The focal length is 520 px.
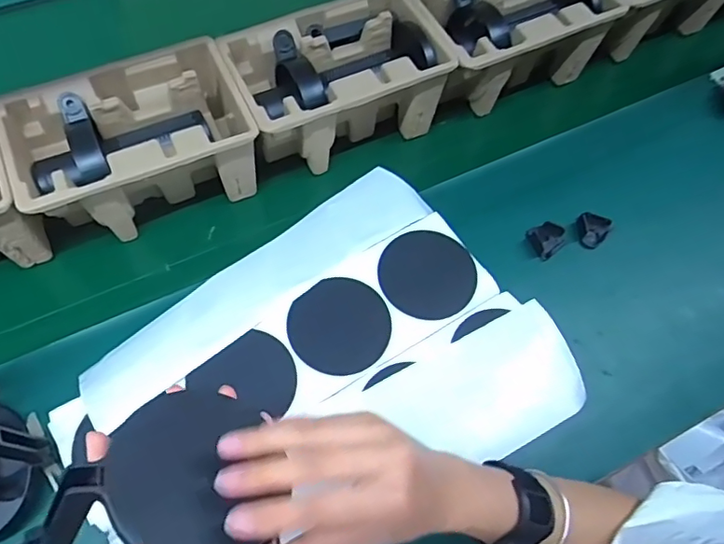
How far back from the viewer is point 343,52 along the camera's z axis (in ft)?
2.020

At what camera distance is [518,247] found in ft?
1.950

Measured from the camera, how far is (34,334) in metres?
0.564

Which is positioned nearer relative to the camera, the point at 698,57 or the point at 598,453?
the point at 598,453

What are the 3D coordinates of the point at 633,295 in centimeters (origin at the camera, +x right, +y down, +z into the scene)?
(29.0, 2.6, 56.8)

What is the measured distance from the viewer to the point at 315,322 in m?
0.476

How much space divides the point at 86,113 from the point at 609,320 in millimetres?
573

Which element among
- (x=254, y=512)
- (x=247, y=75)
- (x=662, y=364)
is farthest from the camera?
(x=247, y=75)

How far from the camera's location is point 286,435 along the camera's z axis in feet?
0.878

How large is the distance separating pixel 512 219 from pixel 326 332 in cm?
26.4

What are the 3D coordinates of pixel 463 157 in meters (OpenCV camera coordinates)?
(0.134, -0.151, 0.707)

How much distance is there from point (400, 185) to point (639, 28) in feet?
1.266

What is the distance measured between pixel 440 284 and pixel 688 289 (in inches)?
11.48

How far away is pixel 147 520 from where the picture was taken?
0.800 feet

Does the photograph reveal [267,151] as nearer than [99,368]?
No

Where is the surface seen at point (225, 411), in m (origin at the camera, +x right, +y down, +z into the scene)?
(-0.083, 0.085, 0.310)

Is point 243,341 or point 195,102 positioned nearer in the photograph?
point 243,341

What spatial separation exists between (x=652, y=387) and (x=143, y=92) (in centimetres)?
59.8

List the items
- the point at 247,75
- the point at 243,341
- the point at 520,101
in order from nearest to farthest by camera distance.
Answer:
the point at 243,341
the point at 247,75
the point at 520,101

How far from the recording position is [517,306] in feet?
1.633

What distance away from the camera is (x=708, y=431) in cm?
79.6

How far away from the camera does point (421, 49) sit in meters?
0.587

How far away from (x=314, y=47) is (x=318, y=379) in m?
0.356
